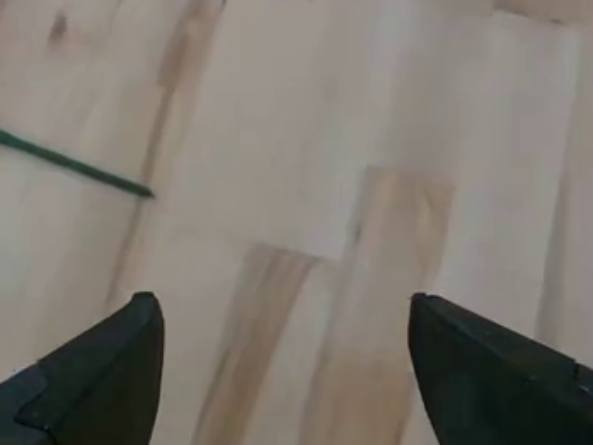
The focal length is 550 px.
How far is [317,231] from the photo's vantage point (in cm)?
25.8

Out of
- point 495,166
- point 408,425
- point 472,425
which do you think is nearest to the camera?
point 472,425

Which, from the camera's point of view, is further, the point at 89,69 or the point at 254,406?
the point at 89,69

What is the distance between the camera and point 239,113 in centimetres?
27.0

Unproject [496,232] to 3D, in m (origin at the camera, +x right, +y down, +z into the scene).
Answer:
(0.089, 0.005, 0.258)

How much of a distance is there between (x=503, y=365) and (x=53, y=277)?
0.226 m

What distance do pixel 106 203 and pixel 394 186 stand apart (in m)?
0.137

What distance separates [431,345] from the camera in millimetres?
99

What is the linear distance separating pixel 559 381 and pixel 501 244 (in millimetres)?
193

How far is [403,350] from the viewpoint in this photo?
0.809 feet

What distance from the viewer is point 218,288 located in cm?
25.2

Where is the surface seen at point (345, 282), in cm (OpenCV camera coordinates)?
(2.1, 2.7, 25.3)

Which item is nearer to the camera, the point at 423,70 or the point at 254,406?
the point at 254,406

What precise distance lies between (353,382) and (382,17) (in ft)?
0.582

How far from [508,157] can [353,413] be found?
13.6 cm

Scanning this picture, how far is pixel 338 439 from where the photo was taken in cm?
23.8

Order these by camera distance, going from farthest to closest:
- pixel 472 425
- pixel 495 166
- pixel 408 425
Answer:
pixel 495 166
pixel 408 425
pixel 472 425

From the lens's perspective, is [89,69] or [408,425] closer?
[408,425]

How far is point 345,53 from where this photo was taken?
0.911ft

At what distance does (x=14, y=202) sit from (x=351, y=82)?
0.177 meters

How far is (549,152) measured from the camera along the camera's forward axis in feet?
0.874

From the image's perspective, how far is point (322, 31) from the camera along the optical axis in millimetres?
280

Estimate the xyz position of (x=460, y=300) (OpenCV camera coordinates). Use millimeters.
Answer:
(71, 35, 251)
